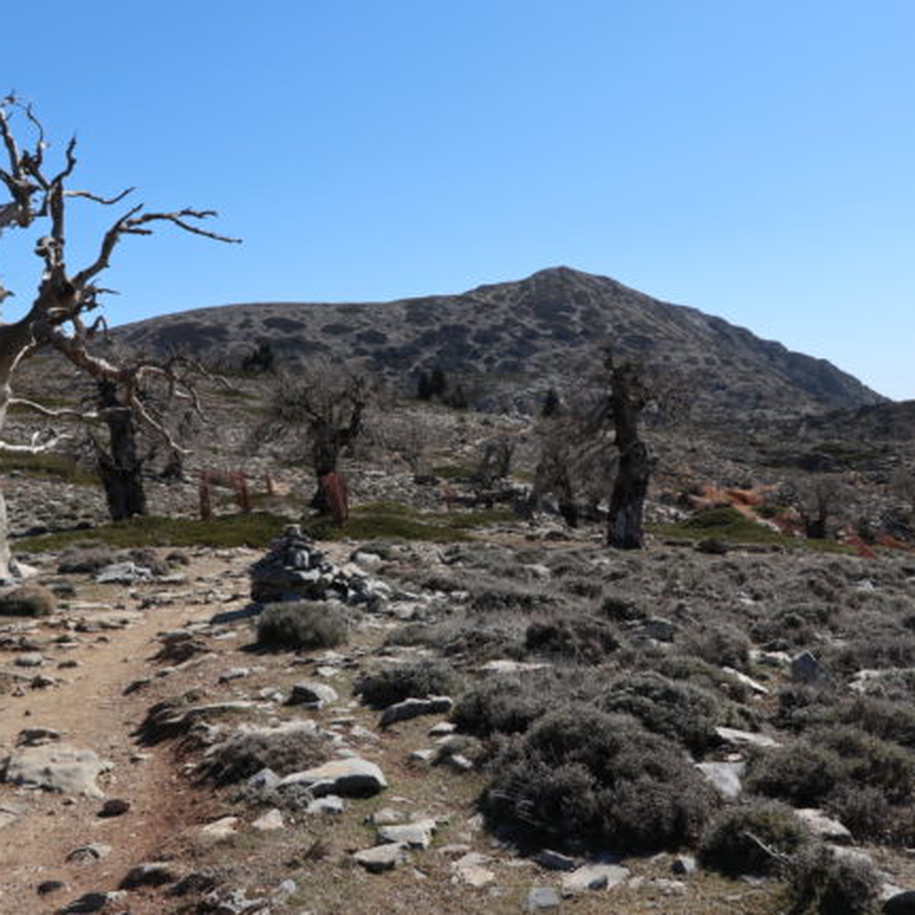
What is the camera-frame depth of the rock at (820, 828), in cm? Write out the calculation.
Opposite edges: (794, 812), (852, 839)
Physical span parallel to the image plane: about 40.8 cm
Apparent span = sqrt((852 - 794)^2 + (839 - 812)^2) = 64 px
Focal length: about 940 px
Depth = focal length * physical span / apparent span = 940 * 40.8 / 64 = 599.2 cm
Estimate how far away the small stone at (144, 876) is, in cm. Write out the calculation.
Opposite edges: (119, 881), (178, 875)
Physical span parallel to the image plane: about 38.0 cm
Apparent span = sqrt((178 - 119)^2 + (881 - 875)^2) = 59 px
Depth = focal length * physical span / apparent span = 940 * 38.0 / 59 = 605.4 cm
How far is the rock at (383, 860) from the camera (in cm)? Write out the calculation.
Opposite edges: (353, 862), (407, 849)
Physical span parallel to the image plane: about 35.3 cm
Apparent span = sqrt((407 - 353)^2 + (862 - 849)^2) = 56 px
Depth = focal length * physical span / apparent span = 940 * 35.3 / 56 = 592.5 cm
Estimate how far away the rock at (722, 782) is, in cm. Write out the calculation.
Opposite edges: (695, 766), (743, 766)
Physical span parallel to the image plane: about 35.4 cm
Apparent span = 743 - 695 = 48 px
Depth = focal length * physical span / apparent span = 940 * 35.4 / 48 = 693.2 cm
